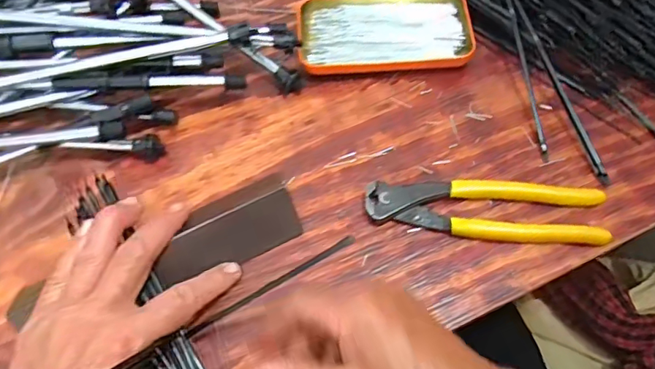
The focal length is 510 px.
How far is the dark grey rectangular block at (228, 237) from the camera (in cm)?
36.1
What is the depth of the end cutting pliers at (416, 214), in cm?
36.3
